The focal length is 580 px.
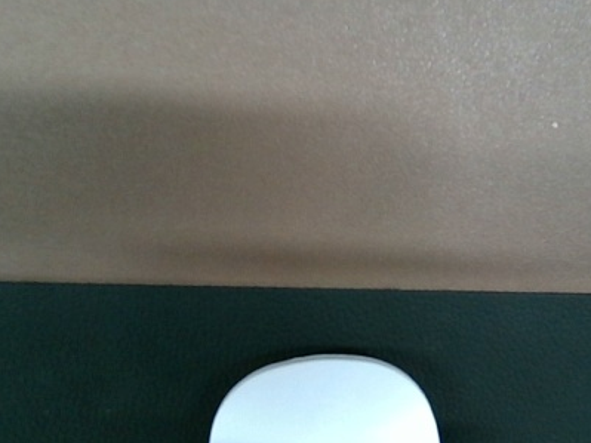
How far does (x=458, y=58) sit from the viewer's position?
133 millimetres

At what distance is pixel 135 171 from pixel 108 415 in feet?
0.21

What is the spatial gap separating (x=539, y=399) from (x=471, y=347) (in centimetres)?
2.7

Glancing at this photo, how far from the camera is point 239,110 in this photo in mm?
136

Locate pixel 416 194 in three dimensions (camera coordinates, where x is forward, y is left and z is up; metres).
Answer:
(0.139, -0.030, 0.006)

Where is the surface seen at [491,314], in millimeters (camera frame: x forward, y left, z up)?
(145, -51, -25)

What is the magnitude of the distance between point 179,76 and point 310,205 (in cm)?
4.1

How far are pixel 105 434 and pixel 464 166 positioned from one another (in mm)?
114

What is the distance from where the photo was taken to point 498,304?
144 millimetres

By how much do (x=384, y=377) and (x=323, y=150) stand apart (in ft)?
0.19

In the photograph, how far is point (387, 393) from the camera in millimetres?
137

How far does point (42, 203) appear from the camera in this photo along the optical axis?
140mm

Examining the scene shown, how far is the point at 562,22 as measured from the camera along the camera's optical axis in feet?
0.43

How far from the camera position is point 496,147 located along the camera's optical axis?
0.14m

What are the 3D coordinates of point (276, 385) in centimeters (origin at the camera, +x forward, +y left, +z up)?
(13.8, 0.4, -4.0)

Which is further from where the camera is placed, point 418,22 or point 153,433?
point 153,433

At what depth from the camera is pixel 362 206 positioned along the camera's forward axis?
0.459ft

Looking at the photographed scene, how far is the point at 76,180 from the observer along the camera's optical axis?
0.14m

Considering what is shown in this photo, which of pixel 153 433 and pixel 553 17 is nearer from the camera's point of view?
pixel 553 17
